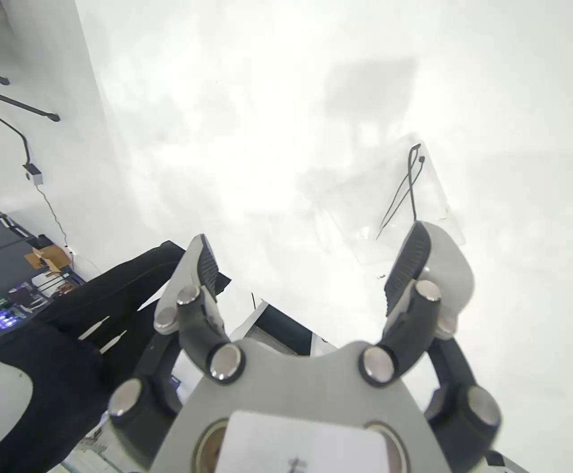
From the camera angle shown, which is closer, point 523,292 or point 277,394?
point 277,394

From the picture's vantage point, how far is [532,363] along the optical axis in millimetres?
230

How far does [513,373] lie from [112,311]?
0.901 meters

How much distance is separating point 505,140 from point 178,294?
0.234m

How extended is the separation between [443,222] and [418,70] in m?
0.133

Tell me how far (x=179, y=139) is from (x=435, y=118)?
29.6 centimetres

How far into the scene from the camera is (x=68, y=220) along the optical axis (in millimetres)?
2365

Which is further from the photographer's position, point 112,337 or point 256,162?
point 112,337

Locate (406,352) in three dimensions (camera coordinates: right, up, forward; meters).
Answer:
(0.031, -0.040, 0.061)

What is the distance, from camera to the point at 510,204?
168mm

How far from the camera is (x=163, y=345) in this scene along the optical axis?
0.073m

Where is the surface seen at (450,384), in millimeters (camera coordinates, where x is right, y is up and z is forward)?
(48, -54, 66)

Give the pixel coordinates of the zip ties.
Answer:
(403,192)

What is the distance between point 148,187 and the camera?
34.5 cm

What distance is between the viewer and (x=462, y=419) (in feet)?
0.184

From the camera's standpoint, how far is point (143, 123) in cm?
27.9

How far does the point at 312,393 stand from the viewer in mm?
53

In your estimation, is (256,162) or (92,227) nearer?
(256,162)
